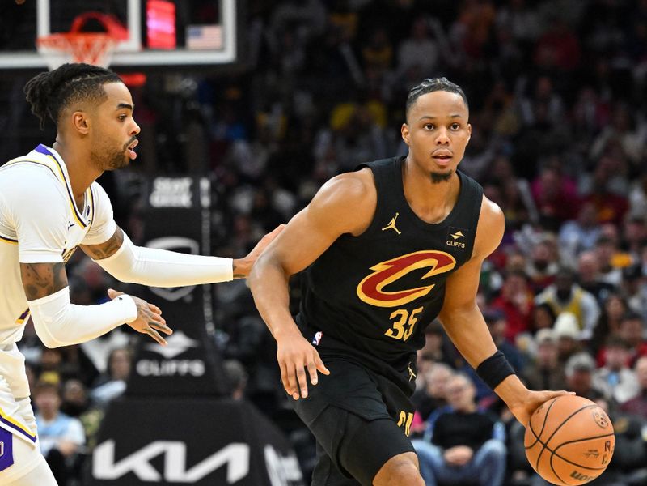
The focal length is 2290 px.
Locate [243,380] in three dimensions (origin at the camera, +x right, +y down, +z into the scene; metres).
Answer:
(-0.65, 1.12, 18.75)

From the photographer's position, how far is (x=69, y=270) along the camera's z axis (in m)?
25.1

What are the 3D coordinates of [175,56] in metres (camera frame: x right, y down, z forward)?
(-1.08, -1.36, 16.73)

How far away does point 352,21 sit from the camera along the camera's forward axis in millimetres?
33156

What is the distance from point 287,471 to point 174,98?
3.33 m

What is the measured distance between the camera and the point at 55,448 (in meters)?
17.7

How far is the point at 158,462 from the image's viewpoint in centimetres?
1652

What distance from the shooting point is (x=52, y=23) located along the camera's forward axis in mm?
16875

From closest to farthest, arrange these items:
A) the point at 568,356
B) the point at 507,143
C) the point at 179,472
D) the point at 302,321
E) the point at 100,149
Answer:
the point at 100,149 → the point at 302,321 → the point at 179,472 → the point at 568,356 → the point at 507,143

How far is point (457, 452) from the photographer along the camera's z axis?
17.4m

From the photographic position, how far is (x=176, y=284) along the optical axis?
9828 mm

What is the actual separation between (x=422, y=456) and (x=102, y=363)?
16.0 ft

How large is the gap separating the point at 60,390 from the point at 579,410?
10673 millimetres

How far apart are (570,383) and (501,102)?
38.0 feet

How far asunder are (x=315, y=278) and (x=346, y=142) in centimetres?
1932

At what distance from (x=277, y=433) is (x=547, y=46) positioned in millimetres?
14303

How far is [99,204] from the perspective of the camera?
29.8ft

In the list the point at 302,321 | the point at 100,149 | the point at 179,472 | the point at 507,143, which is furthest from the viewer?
the point at 507,143

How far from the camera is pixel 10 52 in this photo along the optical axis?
55.8 ft

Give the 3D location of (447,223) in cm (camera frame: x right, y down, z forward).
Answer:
(53, -8, 968)

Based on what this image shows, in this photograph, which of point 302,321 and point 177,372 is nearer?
point 302,321

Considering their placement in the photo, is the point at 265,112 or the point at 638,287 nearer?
the point at 638,287
